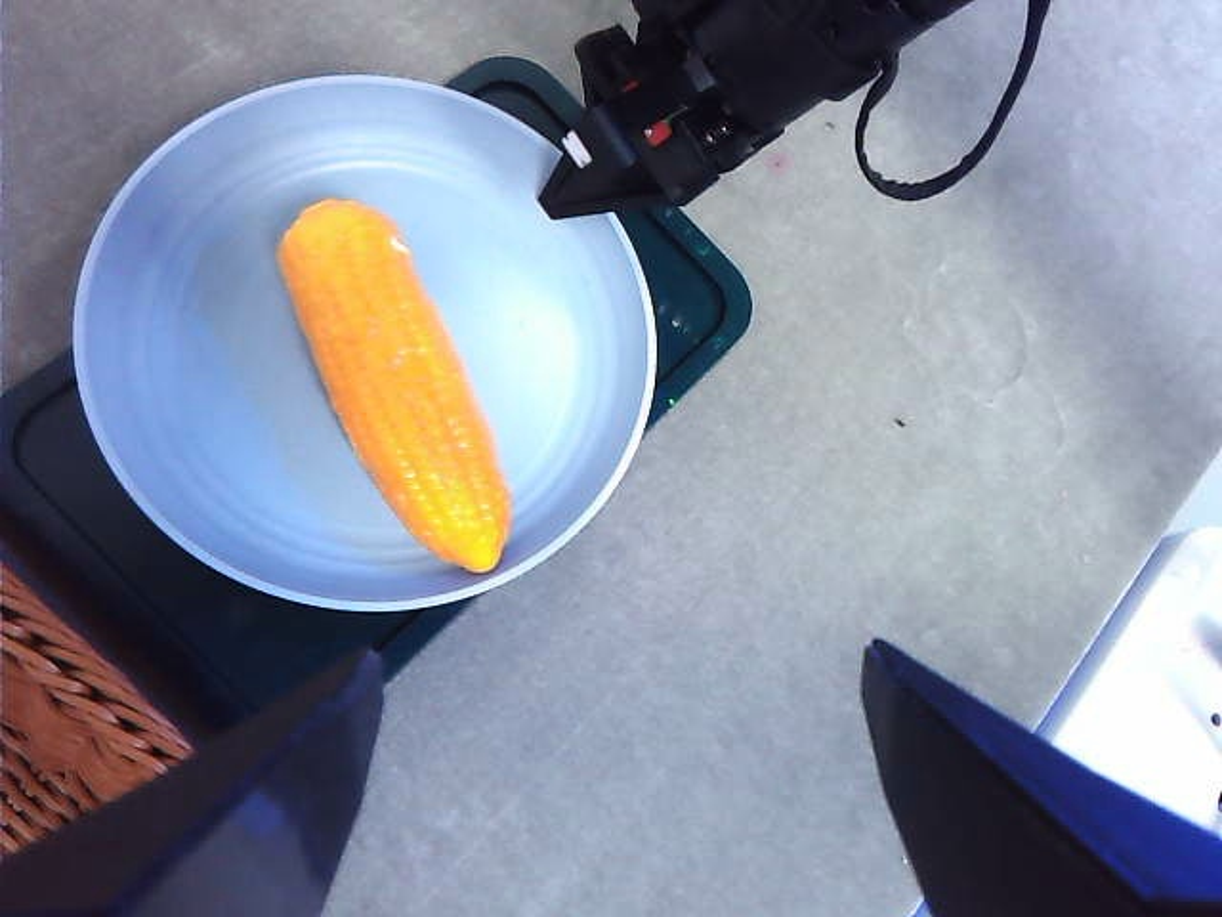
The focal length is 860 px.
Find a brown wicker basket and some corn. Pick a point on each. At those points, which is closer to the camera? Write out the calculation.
Brown wicker basket: at (83, 736), depth ≈ 24.8 cm
Corn: at (384, 352), depth ≈ 29.2 cm
Compare the depths: 24.8 < 29.2
Answer: brown wicker basket
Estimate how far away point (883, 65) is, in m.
0.268
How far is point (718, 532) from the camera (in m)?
0.359
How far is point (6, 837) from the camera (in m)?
0.252
